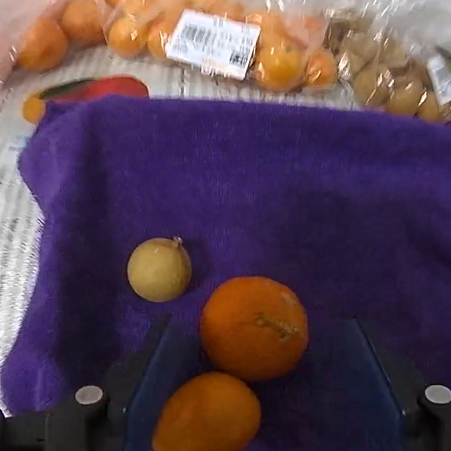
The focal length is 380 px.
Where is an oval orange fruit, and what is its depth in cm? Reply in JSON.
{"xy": [254, 330], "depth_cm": 13.0}
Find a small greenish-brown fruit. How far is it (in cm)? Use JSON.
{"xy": [159, 265], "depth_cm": 14.0}
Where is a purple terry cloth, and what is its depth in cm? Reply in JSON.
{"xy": [382, 218], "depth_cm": 20.6}
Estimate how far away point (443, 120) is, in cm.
25.6
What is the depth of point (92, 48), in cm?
24.0
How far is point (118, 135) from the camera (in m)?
0.165
